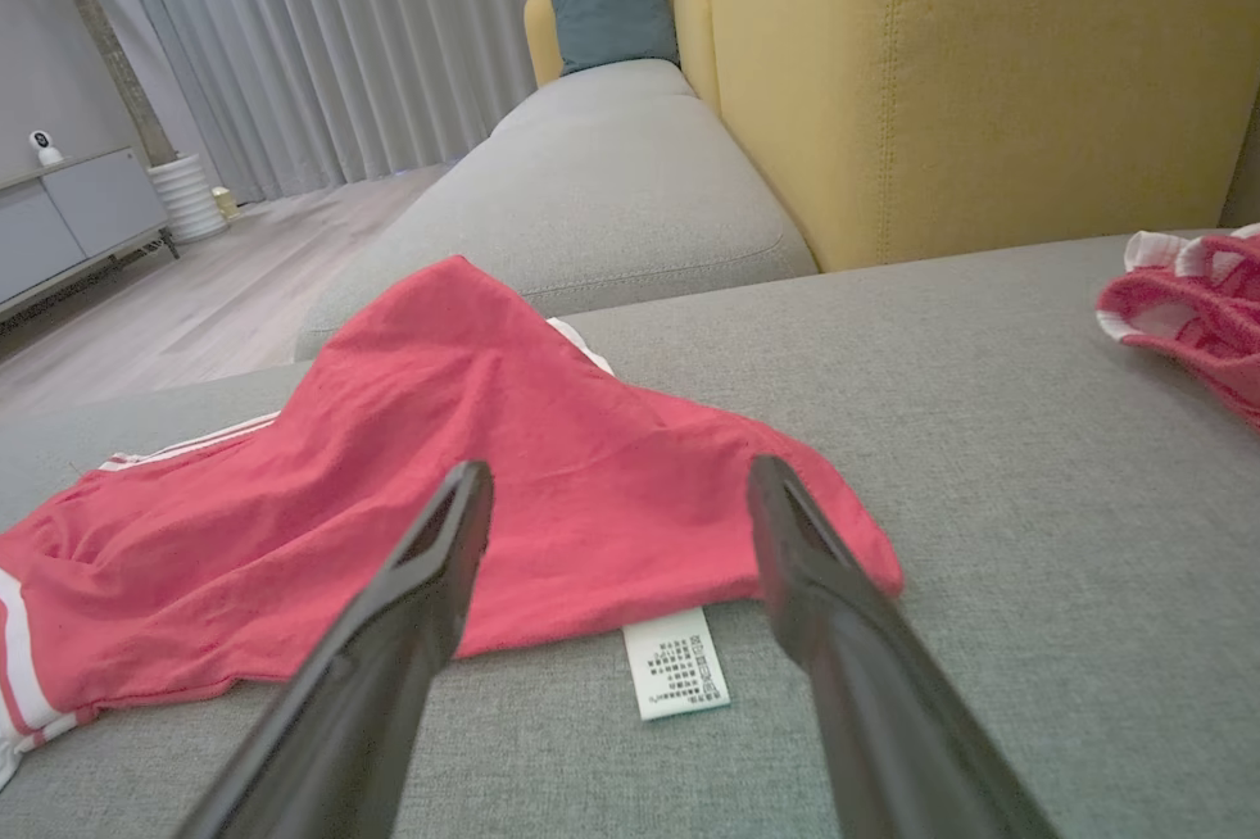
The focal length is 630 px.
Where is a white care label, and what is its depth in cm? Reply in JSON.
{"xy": [680, 686], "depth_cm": 18.2}
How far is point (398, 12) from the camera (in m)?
3.22
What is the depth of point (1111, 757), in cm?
14.7
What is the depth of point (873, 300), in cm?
36.4
